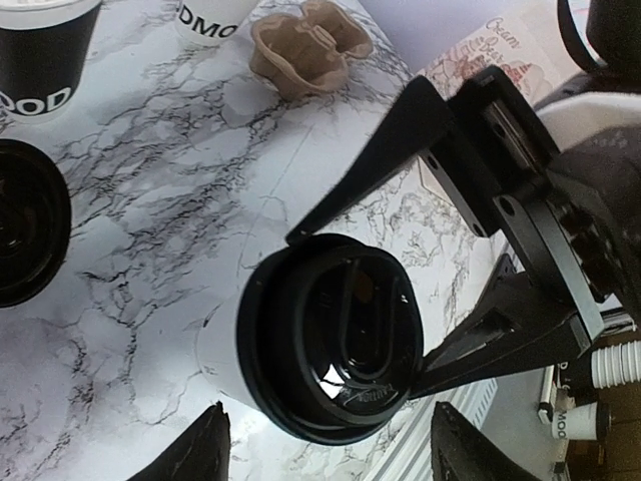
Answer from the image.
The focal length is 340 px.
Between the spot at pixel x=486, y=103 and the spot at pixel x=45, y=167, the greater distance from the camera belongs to the spot at pixel x=45, y=167.
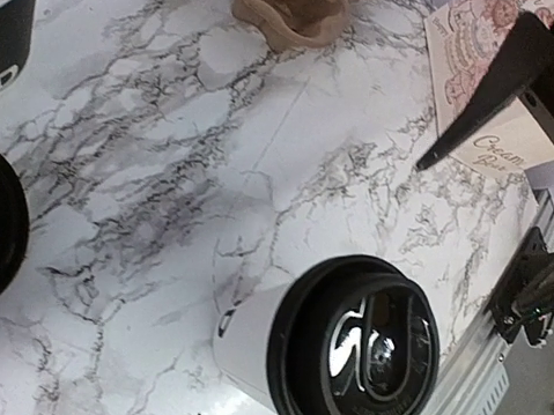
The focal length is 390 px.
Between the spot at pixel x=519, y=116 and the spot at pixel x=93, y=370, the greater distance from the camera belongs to the spot at pixel x=519, y=116.
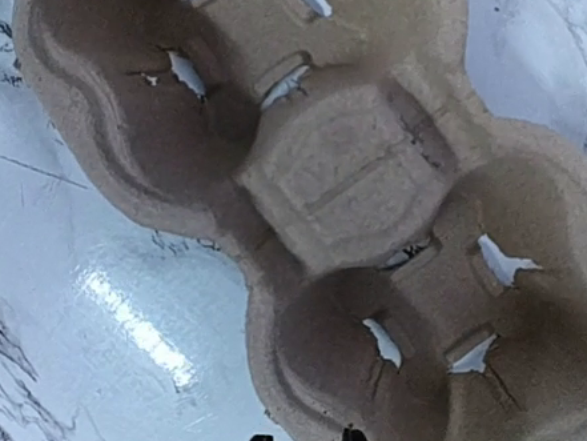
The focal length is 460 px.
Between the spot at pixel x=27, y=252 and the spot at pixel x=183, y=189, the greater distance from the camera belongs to the spot at pixel x=27, y=252.
